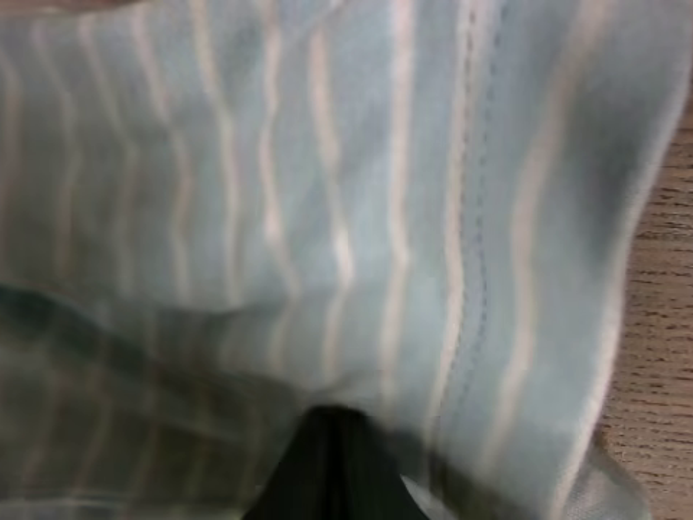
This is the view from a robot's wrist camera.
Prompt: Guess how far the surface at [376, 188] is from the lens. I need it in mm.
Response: 83 mm.

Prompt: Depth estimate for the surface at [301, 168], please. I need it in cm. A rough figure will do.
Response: 8 cm.

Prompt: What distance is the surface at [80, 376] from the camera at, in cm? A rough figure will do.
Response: 10 cm.

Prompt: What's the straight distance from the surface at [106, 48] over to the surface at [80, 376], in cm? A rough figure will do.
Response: 7 cm.

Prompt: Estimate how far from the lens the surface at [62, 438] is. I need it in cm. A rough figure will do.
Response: 11 cm.

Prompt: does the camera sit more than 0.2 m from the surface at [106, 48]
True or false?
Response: False.

